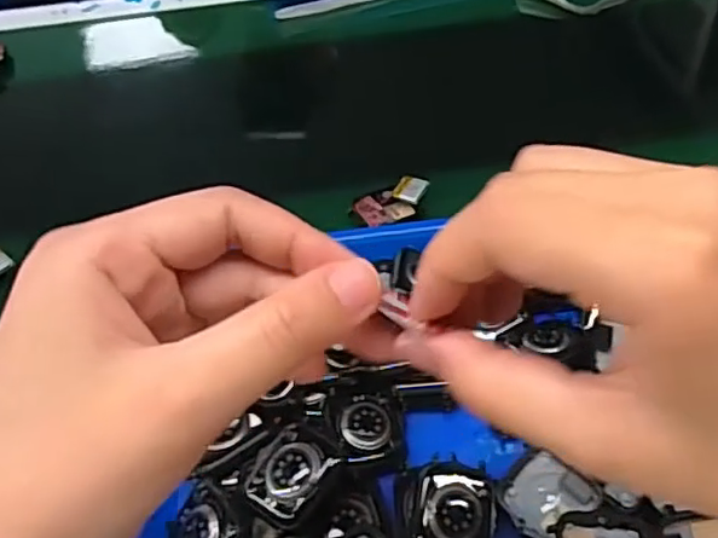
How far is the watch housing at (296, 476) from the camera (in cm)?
31.1
